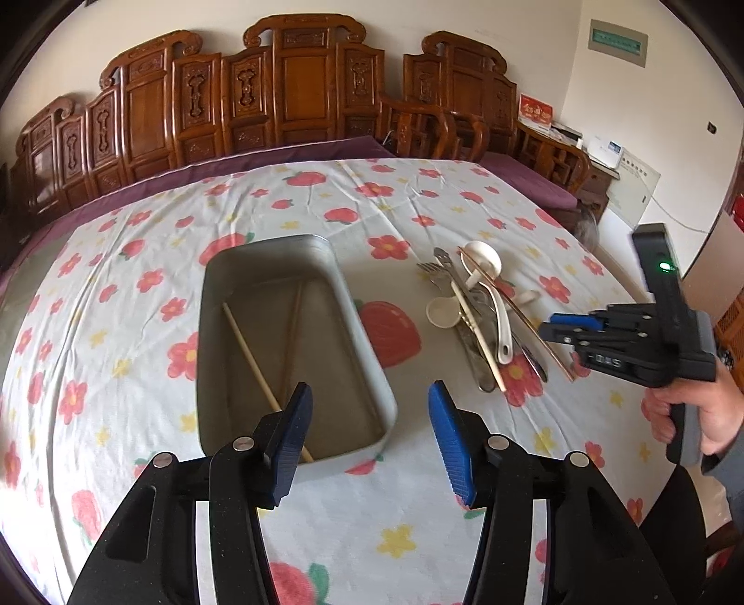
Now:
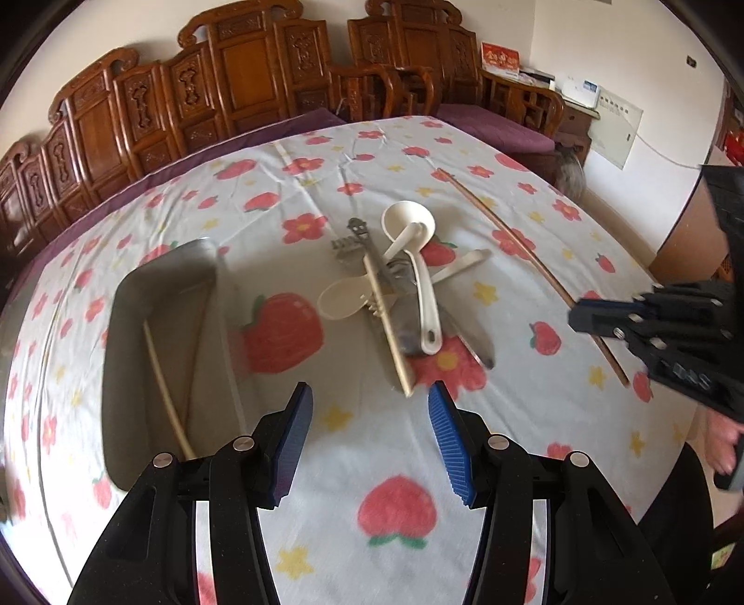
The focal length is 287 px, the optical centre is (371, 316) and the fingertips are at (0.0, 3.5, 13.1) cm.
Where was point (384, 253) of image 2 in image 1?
[466, 282]
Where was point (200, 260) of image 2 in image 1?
[303, 255]
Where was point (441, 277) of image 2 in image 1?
[508, 308]
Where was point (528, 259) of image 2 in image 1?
[566, 303]
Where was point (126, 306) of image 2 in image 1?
[213, 283]
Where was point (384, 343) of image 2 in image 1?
[471, 353]
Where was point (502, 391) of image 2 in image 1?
[554, 399]
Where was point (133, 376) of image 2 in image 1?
[217, 357]
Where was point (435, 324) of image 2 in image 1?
[509, 342]
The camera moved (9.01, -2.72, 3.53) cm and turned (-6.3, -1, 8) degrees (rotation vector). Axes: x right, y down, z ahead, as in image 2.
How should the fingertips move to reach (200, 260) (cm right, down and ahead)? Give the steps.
In image 1: (303, 255)
Lens distortion: too large to triangulate
Estimated depth: about 24.0 cm
Right of the camera: about -16.7 cm
Down from the camera: about -5.5 cm
Offset = (right, down, depth) - fingertips = (-16.7, -5.5, 24.0) - (0.0, 3.5, 13.1) = (-16.7, -9.0, 10.9) cm
Between the fingers? no
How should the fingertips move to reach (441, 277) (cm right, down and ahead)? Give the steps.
In image 1: (508, 308)
Lens distortion: too large to triangulate
Estimated depth: about 25.5 cm
Right of the camera: about 6.4 cm
Down from the camera: about -3.6 cm
Offset = (right, down, depth) - fingertips = (6.4, -3.6, 25.5) - (0.0, 3.5, 13.1) = (6.4, -7.1, 12.4) cm
Between the fingers? no
